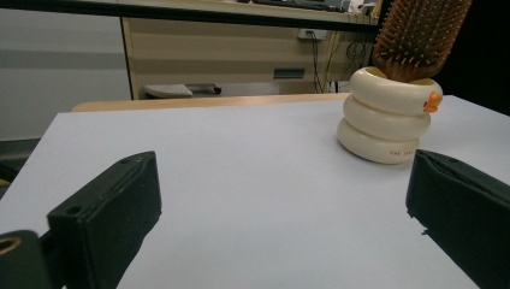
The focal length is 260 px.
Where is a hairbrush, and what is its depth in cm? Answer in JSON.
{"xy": [422, 23], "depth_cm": 29.5}
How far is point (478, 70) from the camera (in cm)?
93.7
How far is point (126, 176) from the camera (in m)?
0.073
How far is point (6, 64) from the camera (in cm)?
106.7
